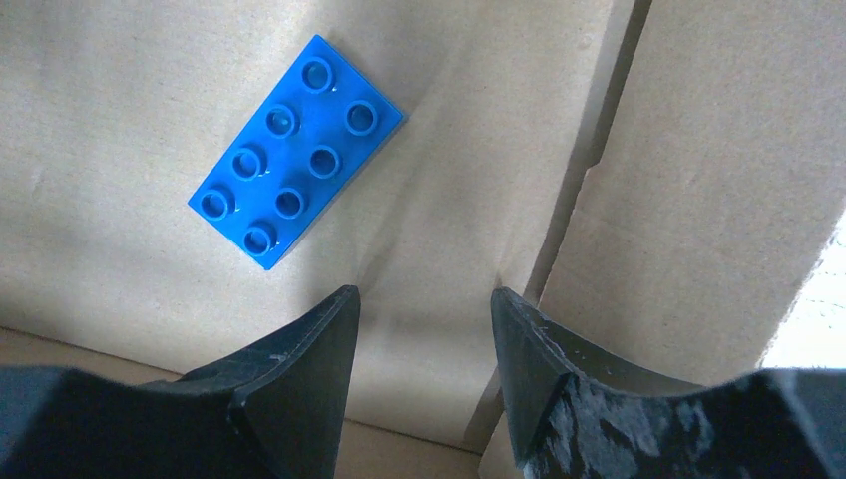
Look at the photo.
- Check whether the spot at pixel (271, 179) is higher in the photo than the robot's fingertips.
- yes
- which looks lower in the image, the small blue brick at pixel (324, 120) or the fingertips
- the fingertips
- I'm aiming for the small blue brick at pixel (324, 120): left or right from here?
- left
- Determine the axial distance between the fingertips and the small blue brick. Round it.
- ~0.03 metres
